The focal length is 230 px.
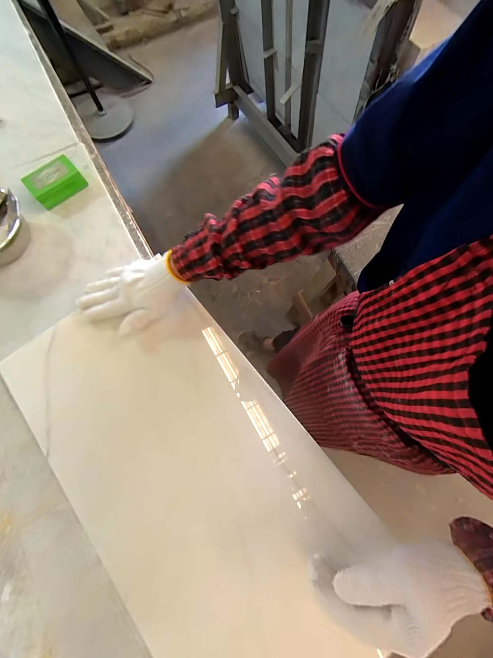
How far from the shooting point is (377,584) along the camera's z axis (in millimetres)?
221

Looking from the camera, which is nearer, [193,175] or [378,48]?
[378,48]

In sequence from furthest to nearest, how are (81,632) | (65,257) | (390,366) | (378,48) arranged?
(378,48) → (65,257) → (81,632) → (390,366)

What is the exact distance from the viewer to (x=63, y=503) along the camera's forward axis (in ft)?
1.050

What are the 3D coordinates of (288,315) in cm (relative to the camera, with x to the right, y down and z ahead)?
(22.5, -7.0, 124.7)

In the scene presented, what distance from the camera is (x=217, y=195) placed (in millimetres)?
1569

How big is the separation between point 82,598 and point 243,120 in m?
2.161

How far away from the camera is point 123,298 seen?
353 mm

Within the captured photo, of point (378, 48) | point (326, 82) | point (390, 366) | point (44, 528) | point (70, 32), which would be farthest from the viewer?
point (70, 32)

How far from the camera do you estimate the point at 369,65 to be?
26.58 inches

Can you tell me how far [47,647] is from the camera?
27.8cm

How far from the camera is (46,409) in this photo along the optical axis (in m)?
0.342

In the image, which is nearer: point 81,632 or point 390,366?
point 390,366

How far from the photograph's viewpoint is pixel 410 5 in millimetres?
560

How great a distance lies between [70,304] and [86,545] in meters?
0.349

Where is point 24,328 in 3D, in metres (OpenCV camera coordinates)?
(-0.363, -0.001, 0.382)

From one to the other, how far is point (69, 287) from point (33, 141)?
36.9 cm

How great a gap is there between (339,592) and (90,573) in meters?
0.302

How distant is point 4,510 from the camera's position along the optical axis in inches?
12.68

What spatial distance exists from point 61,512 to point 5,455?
0.119m

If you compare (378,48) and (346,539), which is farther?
(378,48)

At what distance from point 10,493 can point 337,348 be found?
1.709 feet

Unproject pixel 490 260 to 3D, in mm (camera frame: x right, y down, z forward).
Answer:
(155, -43, 148)
